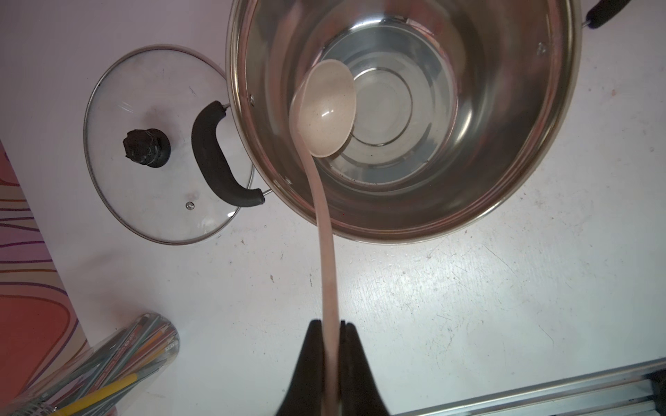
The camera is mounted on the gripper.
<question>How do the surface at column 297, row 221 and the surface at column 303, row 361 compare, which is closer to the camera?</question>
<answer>The surface at column 303, row 361</answer>
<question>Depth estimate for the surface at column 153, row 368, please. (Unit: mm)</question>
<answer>Around 324 millimetres</answer>
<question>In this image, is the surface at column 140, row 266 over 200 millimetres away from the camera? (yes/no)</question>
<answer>Yes</answer>
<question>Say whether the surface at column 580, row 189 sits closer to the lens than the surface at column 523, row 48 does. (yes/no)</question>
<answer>No</answer>
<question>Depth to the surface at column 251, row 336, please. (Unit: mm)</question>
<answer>Around 348 millimetres</answer>
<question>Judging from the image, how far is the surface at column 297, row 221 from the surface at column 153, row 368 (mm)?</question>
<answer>Around 278 millimetres</answer>
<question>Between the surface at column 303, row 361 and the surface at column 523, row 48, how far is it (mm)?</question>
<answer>Around 273 millimetres</answer>
